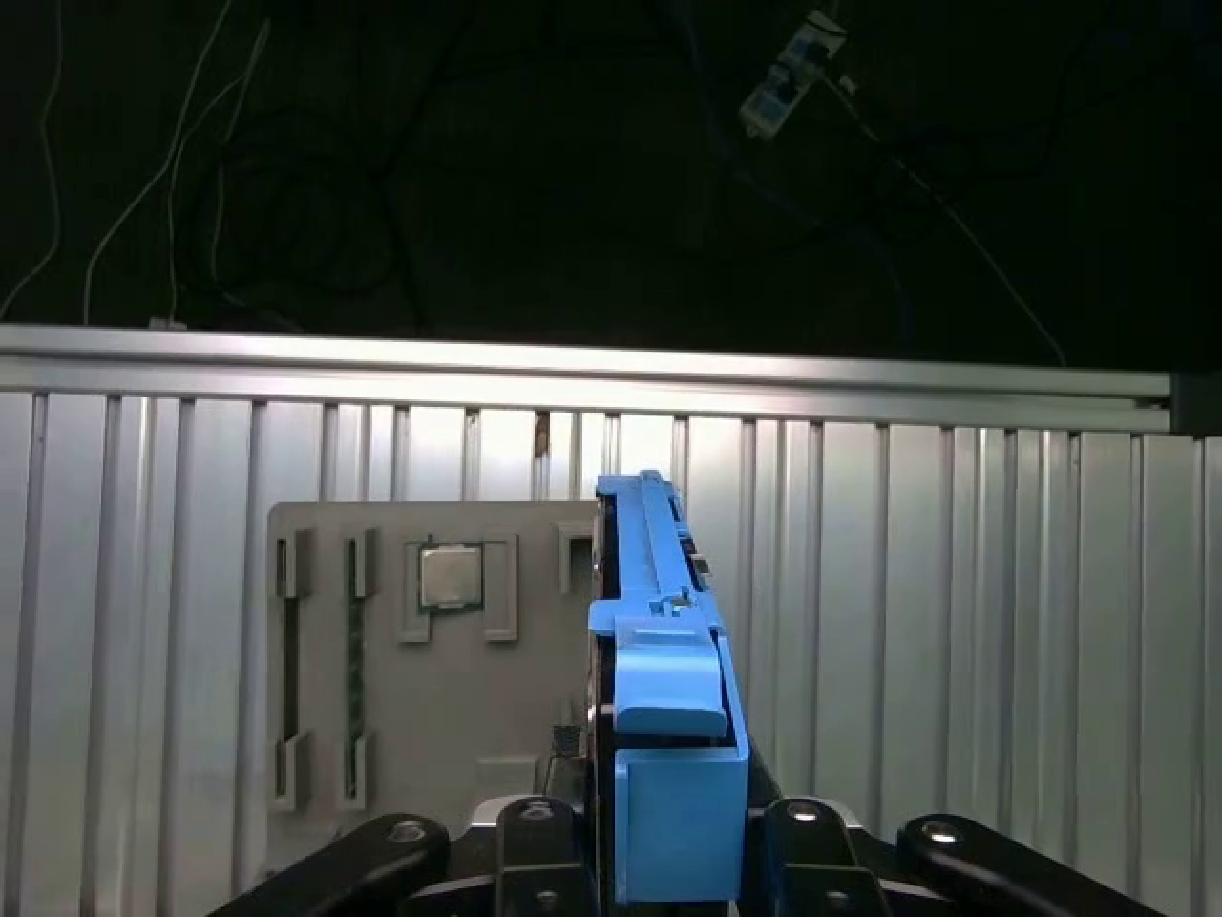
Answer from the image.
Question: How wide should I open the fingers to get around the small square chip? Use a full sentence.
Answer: The small square chip is roughly 32 millimeters across.

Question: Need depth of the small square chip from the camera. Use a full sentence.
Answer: The small square chip is at a depth of 408 millimeters.

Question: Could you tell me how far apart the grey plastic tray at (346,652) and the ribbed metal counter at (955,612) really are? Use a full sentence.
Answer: Measured point to point, the grey plastic tray and the ribbed metal counter are 344 millimeters apart.

